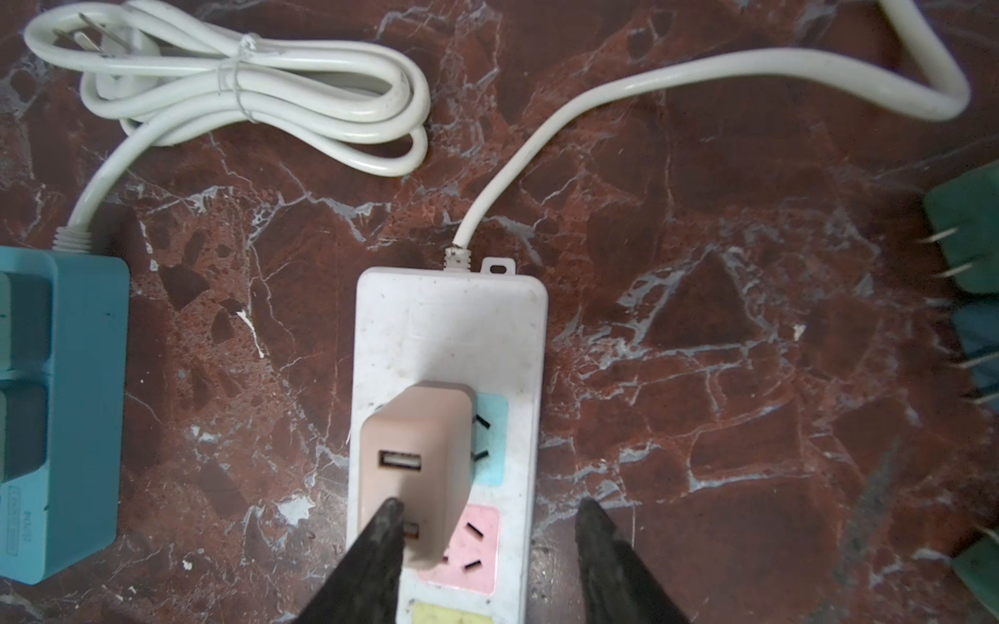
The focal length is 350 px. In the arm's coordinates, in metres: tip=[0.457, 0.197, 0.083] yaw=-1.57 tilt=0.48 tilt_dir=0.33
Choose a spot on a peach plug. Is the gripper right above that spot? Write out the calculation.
Peach plug: at (417, 458)
Spot straight below the gripper: (501, 450)
Error right in the image ≈ -0.017 m
Error up in the image ≈ 0.014 m (measured parallel to the ground, though from here the point appears below the landing spot)
Image right, in the arm's axes = (cos(yaw), sin(yaw)) = (cos(-1.57), sin(-1.57)) = (0.001, -1.000)
Image up, in the arm's axes = (-sin(yaw), cos(yaw)) = (1.000, 0.001)
Move = error right × image right + error up × image up = -0.017 × (0.001, -1.000) + 0.014 × (1.000, 0.001) = (0.014, 0.017) m
Target = tip + move = (0.457, 0.197) + (0.014, 0.017) = (0.471, 0.214) m
Length of the move = √(0.014² + 0.017²) = 0.022 m
Lined up (within 0.02 m)? 0.022 ≥ 0.02, so no
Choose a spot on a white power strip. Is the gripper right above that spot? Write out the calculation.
White power strip: at (448, 323)
Spot straight below the gripper: (501, 450)
Error right in the image ≈ -0.021 m
Error up in the image ≈ 0.047 m
Image right, in the arm's axes = (cos(yaw), sin(yaw)) = (cos(-1.57), sin(-1.57)) = (0.001, -1.000)
Image up, in the arm's axes = (-sin(yaw), cos(yaw)) = (1.000, 0.001)
Move = error right × image right + error up × image up = -0.021 × (0.001, -1.000) + 0.047 × (1.000, 0.001) = (0.047, 0.021) m
Target = tip + move = (0.457, 0.197) + (0.047, 0.021) = (0.504, 0.218) m
Length of the move = √(0.047² + 0.021²) = 0.051 m
Lined up (within 0.02 m)? 0.051 ≥ 0.02, so no
